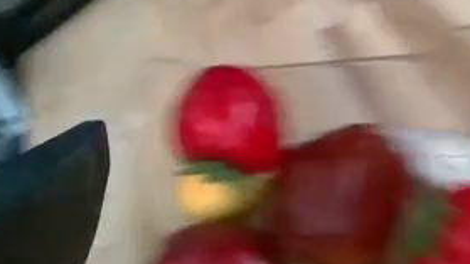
> Width across the tomato at x=229, y=115, please. Tell me briefly.
Around 5.6 cm, I'd say.
> What's the z-distance of the tomato at x=229, y=115 from the camera? Tell me briefly.
Estimated at 30.1 cm.
